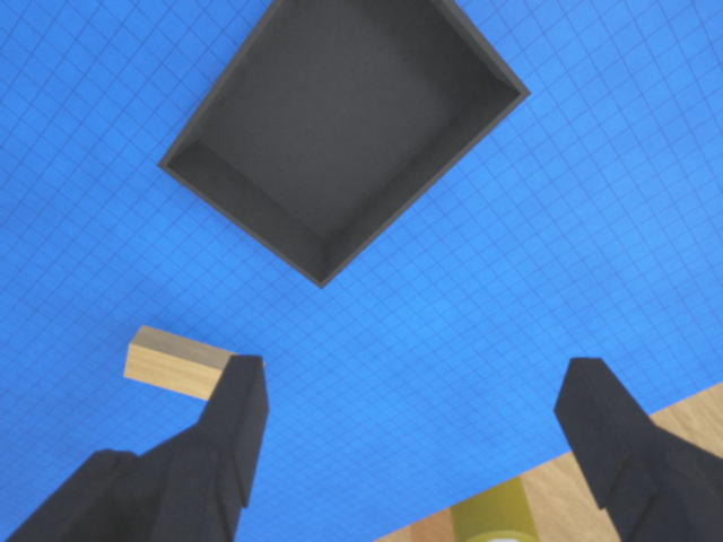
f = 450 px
* **offset from gripper axis to the bin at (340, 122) (inches; use signs: + is left and up):** (1.0, 0.6)
* **Camera frame vertical offset sign from the gripper axis for the spot at (382, 58):** up
* **distance from camera to the bin (inches):** 10.4
